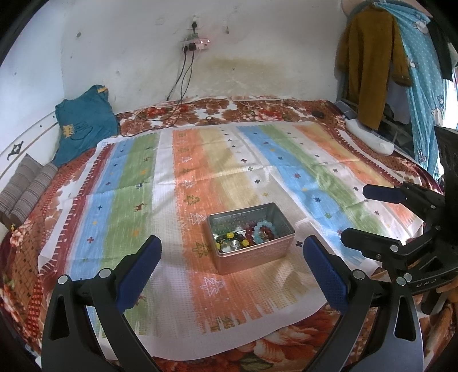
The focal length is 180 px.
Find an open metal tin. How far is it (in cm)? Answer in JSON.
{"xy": [255, 259], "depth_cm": 28.6}
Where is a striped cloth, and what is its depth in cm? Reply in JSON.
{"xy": [137, 183], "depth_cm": 47.0}
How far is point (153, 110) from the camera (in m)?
0.94
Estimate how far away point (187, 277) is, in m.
0.27
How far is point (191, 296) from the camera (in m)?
0.24
